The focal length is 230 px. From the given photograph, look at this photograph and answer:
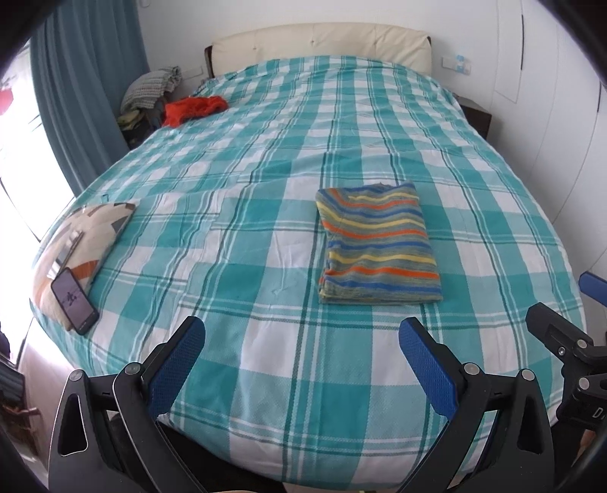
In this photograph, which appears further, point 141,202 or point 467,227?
point 141,202

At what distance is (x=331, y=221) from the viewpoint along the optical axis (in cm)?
40.3

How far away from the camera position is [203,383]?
259 millimetres

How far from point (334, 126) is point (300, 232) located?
520mm

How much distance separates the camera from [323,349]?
27.7 cm

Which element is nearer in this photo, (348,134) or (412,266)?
(412,266)

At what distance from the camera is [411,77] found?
1.03 m

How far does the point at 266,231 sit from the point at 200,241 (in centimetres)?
13.2

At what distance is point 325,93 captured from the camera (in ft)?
3.34

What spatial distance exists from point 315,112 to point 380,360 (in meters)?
0.93

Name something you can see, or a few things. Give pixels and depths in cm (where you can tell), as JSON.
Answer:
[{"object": "crumpled red garment", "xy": [193, 108], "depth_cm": 105.4}, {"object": "cream headboard", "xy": [323, 41]}, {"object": "striped garment", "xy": [377, 244], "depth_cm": 36.7}, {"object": "teal checked bedspread", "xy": [265, 212], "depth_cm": 45.3}, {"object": "phone", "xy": [74, 299]}, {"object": "patterned cushion", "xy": [81, 242]}]

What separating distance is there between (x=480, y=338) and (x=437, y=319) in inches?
3.15

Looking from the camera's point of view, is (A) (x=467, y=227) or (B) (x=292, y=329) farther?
(A) (x=467, y=227)

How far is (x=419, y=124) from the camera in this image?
722 millimetres

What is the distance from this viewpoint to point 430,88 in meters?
1.00

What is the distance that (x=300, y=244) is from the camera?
15.42 inches

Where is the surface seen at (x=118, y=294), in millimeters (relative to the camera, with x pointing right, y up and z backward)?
(-364, -84, -357)

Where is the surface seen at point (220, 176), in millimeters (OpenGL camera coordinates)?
(-207, 194, -560)
